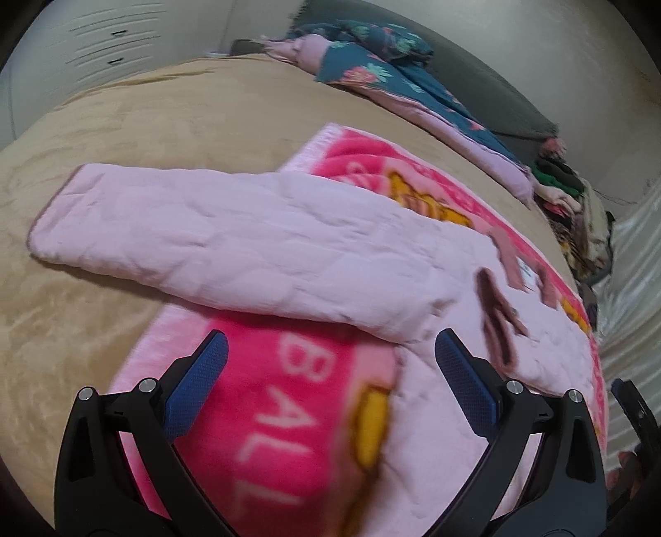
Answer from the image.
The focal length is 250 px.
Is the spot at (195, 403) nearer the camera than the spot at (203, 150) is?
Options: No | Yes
Yes
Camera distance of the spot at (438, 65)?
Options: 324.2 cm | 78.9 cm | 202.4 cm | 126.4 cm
126.4 cm
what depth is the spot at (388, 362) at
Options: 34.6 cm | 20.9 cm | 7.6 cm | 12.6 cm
20.9 cm
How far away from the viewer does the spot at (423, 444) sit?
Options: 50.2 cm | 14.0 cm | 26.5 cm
14.0 cm
